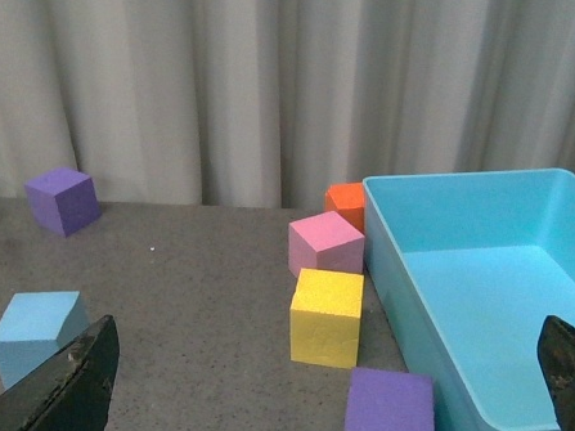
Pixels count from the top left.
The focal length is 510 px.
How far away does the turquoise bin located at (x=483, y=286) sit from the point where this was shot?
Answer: 55.0 centimetres
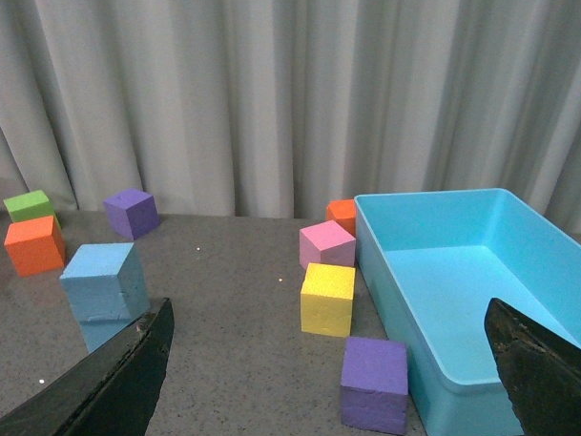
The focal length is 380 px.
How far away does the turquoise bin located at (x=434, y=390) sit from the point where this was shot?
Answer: 31.4 centimetres
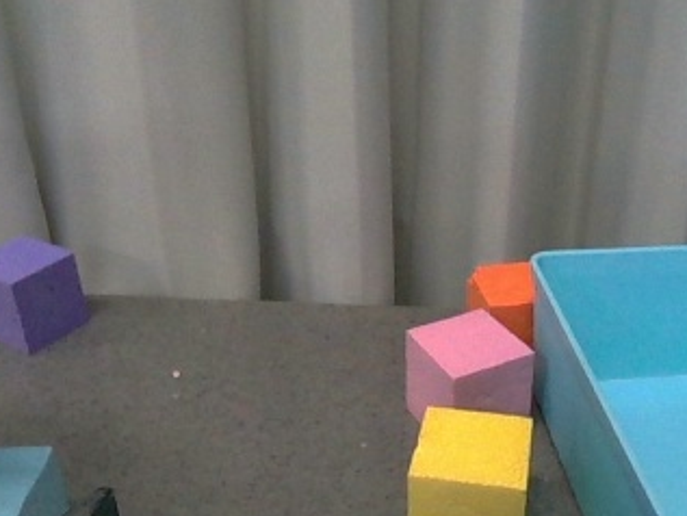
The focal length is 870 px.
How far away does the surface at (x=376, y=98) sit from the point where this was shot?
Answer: 63.4 centimetres
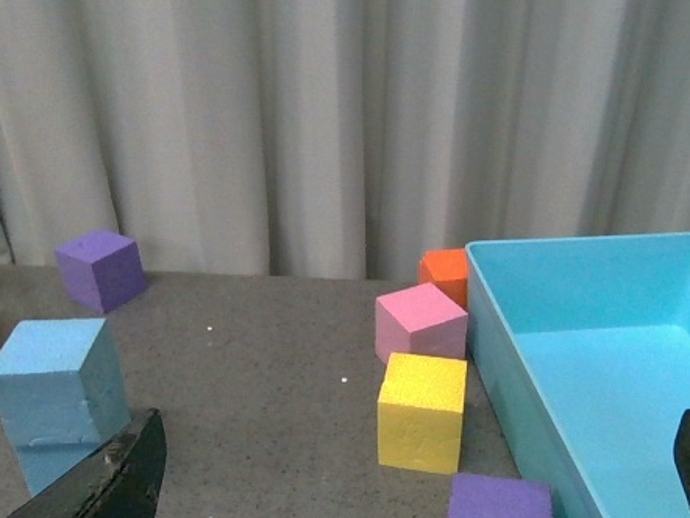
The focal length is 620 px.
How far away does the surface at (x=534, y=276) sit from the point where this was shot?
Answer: 57.1 centimetres
